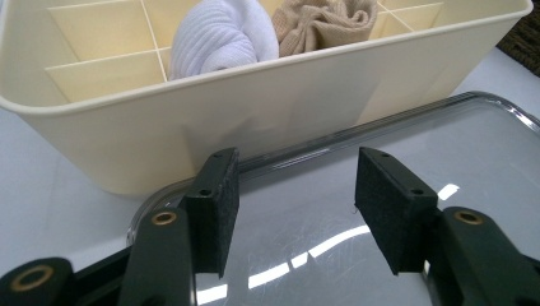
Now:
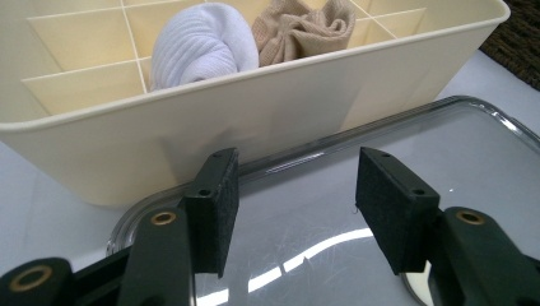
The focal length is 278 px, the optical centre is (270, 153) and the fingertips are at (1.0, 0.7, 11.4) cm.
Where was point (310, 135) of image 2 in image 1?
[326, 128]
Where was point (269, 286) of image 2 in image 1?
[271, 283]
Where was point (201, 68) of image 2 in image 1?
[223, 57]
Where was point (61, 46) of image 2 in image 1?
[80, 36]
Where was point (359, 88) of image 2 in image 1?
[378, 81]
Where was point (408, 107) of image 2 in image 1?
[424, 102]
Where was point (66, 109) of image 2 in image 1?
[86, 96]
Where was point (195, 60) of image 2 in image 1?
[216, 50]
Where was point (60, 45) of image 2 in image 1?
[79, 35]
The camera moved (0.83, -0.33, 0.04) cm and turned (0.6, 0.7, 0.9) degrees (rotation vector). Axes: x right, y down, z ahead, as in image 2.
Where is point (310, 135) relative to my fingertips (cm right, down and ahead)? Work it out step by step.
Same point in image 1: (326, 128)
Lens distortion: small
With the camera's turn undone = (326, 128) rotated by (-0.6, -0.7, -0.9) degrees = (322, 130)
Shift in x = 322 - 310 = 12 px
Pixels from centre = 322 - 270 = 52 px
Depth = (focal length * move right - pixels from centre * move ahead) / shift = (278 * 0.83 - 52 * 0.04) / 12 = (230.74 - 2.08) / 12 = 228.66 / 12 = 19.1 cm
Right of the camera = (x - centre x) * depth / focal length = (310 - 270) * 19.1 / 278 = 2.7 cm
Down from the camera = (y - centre y) * depth / focal length = (135 - 153) * 19.1 / 278 = -1.2 cm
Offset = (right, down, depth) - fingertips = (2.7, -1.2, 19.1) - (1.0, 0.7, 11.4) = (1.7, -1.9, 7.7) cm
Between the fingers? no
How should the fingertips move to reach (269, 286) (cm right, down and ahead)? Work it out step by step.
Same point in image 1: (271, 283)
Lens distortion: small
With the camera's turn undone = (271, 283) rotated by (-0.6, -0.7, -0.9) degrees = (270, 287)
Shift in x = 270 - 269 = 1 px, too small to triangulate
Depth ≈ 13.8 cm
Right of the camera = (x - centre x) * depth / focal length = (269 - 270) * 13.8 / 278 = 0.0 cm
Down from the camera = (y - centre y) * depth / focal length = (286 - 153) * 13.8 / 278 = 6.6 cm
Offset = (right, down, depth) - fingertips = (0.0, 6.6, 13.8) - (1.0, 0.7, 11.4) = (-1.0, 5.9, 2.4) cm
Between the fingers? no
